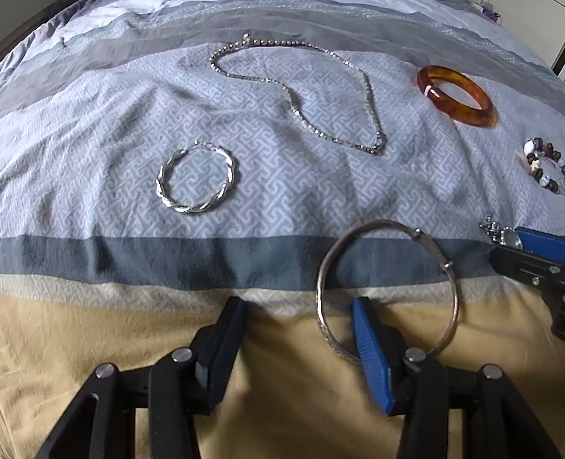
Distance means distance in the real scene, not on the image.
As the crow flies, the spot at (231, 390) to the spot at (136, 354) is 4 centimeters.
Of the spot at (256, 244) and the spot at (236, 458), the one in front from the camera's view is the spot at (236, 458).
The distance from the camera to the spot at (145, 357) is 9 centimeters.
In this image, the depth of the spot at (378, 264) is roughly 11 centimeters.
